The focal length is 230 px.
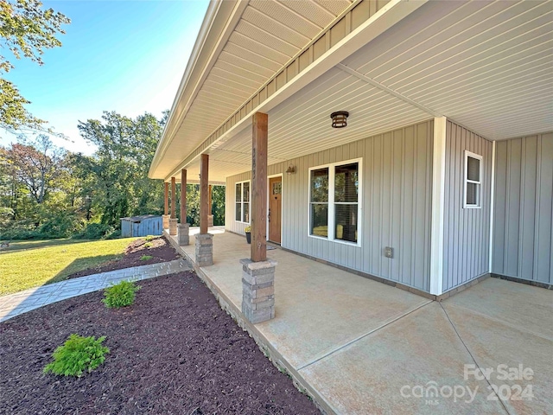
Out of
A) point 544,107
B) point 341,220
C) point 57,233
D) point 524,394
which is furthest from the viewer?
point 57,233

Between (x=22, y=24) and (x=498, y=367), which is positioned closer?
(x=498, y=367)

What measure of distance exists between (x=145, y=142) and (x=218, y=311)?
1863cm

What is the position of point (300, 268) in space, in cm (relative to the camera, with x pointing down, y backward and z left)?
(127, -480, -49)

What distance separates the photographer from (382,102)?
2.85 metres

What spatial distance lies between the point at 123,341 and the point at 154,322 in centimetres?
42

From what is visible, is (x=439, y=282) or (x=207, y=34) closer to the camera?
(x=207, y=34)

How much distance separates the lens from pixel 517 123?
3.32 meters

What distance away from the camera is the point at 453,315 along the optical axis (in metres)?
2.84

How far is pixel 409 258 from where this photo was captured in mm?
3615

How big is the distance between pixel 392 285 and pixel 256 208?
8.96 ft

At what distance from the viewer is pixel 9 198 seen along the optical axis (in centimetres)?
1555

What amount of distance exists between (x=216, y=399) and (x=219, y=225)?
14959mm

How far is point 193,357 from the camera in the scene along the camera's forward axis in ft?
7.34

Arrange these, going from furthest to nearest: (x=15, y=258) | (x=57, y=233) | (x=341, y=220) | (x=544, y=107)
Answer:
(x=57, y=233) > (x=15, y=258) > (x=341, y=220) > (x=544, y=107)

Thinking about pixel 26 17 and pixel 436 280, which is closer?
pixel 436 280

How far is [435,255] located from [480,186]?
1.87 m

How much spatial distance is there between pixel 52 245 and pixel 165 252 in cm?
698

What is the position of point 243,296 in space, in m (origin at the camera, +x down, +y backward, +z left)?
(1.05, -2.73, 0.39)

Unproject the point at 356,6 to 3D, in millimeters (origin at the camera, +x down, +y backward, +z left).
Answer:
(-1282, -1471, -510)

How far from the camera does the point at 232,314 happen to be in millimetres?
3031

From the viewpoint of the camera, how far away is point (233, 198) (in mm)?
10539

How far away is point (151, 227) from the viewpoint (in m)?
12.9
